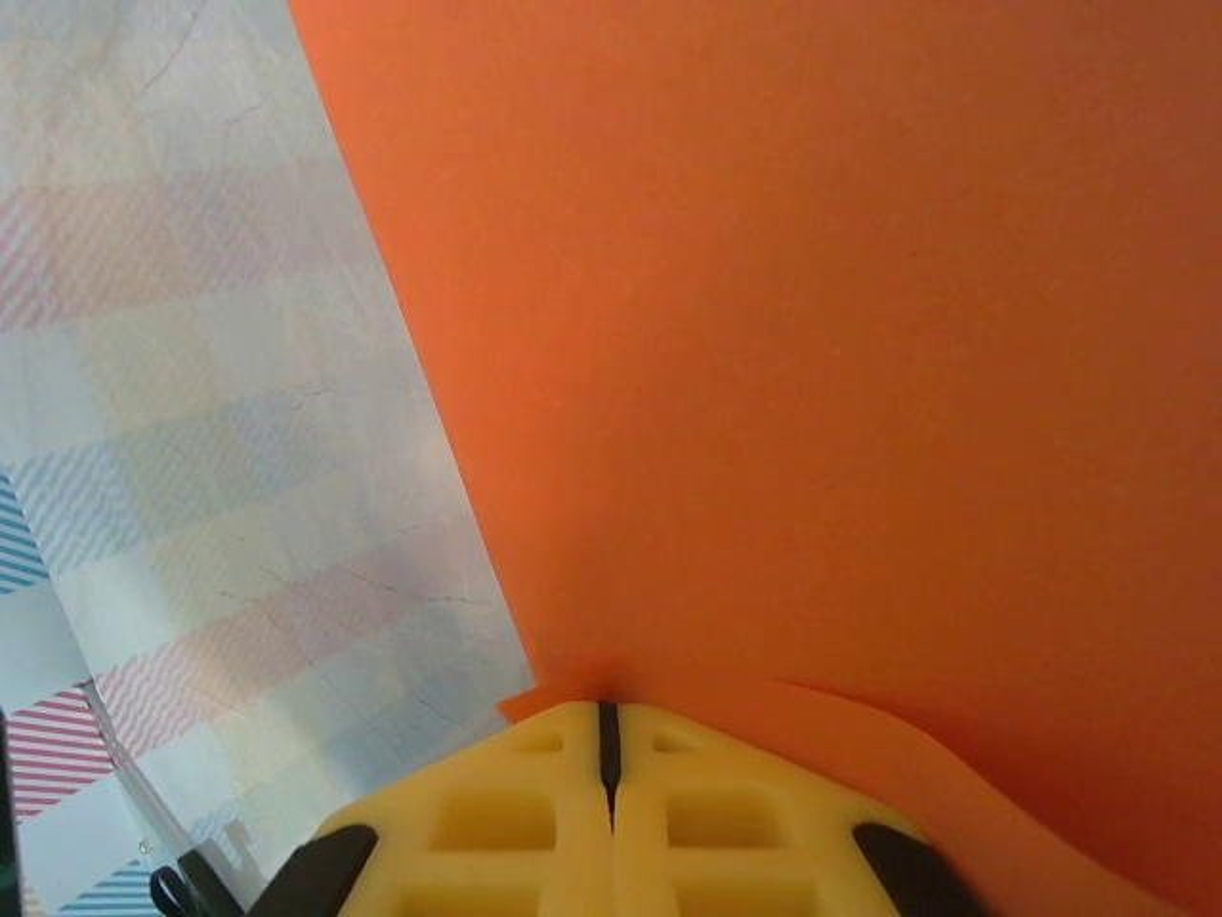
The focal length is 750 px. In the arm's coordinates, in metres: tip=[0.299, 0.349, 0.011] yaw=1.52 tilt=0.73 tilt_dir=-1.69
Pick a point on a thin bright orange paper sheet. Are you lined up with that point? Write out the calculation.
Thin bright orange paper sheet: pixel (812, 306)
Going straight down, the gripper lands at: (627, 732)
Error right in the image ~ 0.020 m
Error up in the image ~ 0.056 m
Image right, in the arm's axes = (cos(yaw), sin(yaw)) = (cos(1.52), sin(1.52)) = (0.051, 0.999)
Image up, in the arm's axes = (-sin(yaw), cos(yaw)) = (-0.999, 0.051)
Move = error right * image right + error up * image up = 0.020 * (0.051, 0.999) + 0.056 * (-0.999, 0.051) = (-0.055, 0.023) m
Goal = tip + move = (0.299, 0.349) + (-0.055, 0.023) = (0.244, 0.372) m
Length of the move = sqrt((-0.055)**2 + 0.023**2) = 0.060 m
Lined up (within 0.02 m)? 0.060 >= 0.02, so no
